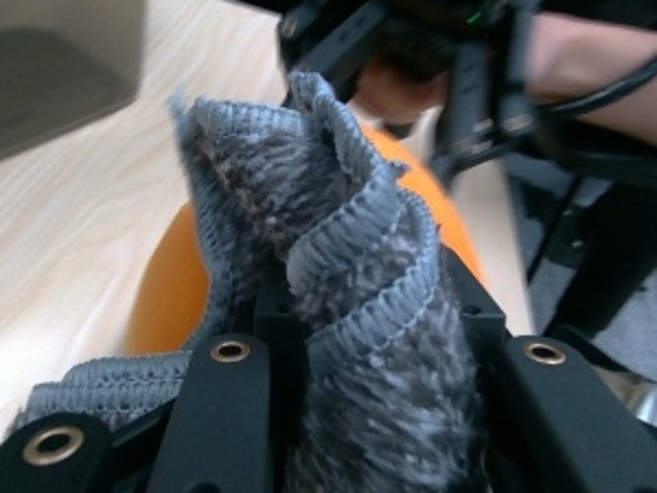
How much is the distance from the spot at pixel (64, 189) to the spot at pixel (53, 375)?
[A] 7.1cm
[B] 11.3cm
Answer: [B]
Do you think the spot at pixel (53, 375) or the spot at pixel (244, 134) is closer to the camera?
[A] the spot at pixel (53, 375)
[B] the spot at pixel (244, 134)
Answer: [B]
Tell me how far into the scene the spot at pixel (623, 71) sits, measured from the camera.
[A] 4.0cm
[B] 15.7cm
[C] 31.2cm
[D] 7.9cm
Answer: [C]
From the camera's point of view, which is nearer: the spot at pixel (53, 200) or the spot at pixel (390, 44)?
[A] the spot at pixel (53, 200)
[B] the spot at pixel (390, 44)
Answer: [B]
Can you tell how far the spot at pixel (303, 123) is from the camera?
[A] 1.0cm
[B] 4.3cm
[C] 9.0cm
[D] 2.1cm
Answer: [C]
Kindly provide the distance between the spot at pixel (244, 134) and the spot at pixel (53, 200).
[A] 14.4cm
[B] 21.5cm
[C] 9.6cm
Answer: [B]
